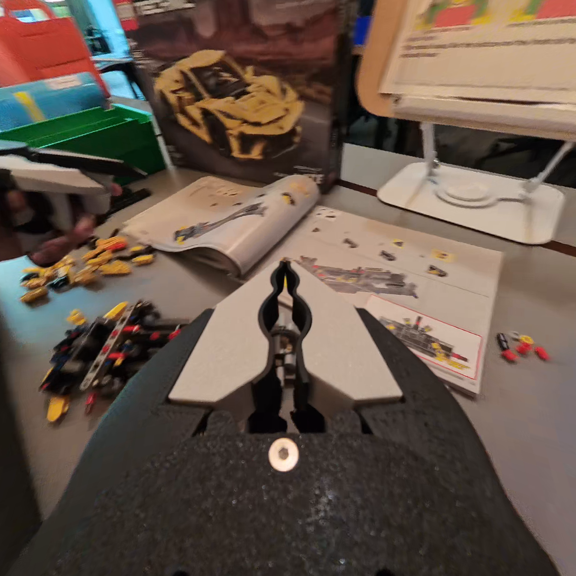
> Which one is more in the foreground, the spot at (8, 502) or the grey tabletop at (199, 296)?
spot at (8, 502)
> Now find how far the spot at (113, 93) is from the grey tabletop at (199, 296). Report lengths in inches. No need to be exact.
189
> how far away is the spot at (113, 93) from the camera in this shot
Report lengths in inches. No need to be exact.
135
> quick check: the spot at (341, 398) or the spot at (352, 253) closer to cam?
spot at (341, 398)
> does the camera sit more than 9 inches from the spot at (218, 148)
Yes
